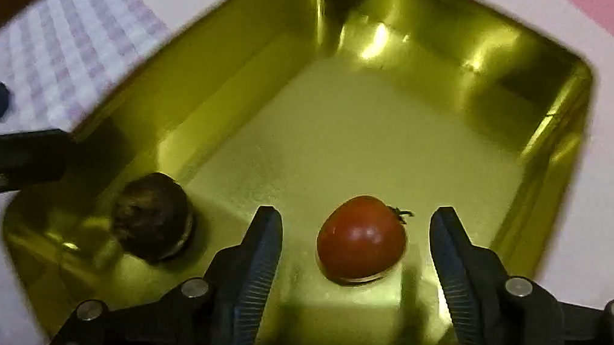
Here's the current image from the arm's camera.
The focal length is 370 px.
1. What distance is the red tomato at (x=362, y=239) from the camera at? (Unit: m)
0.126 m.
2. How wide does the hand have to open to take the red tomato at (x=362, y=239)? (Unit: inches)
1.3 in.
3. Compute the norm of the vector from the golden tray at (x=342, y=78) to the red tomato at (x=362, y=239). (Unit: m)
0.099 m.
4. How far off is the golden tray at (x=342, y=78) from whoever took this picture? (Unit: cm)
20.1 cm.
